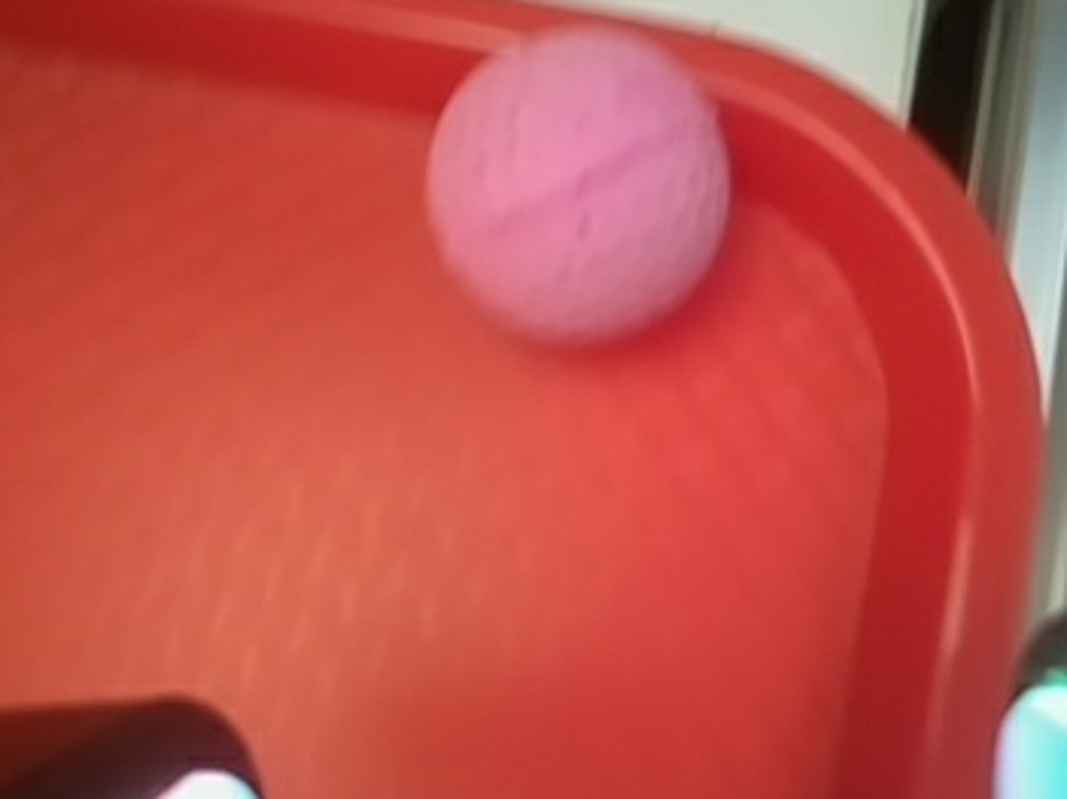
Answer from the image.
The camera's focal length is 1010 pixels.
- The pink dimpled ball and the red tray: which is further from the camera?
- the red tray
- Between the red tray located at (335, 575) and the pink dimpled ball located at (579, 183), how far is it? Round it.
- 3 inches
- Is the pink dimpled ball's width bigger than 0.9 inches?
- yes
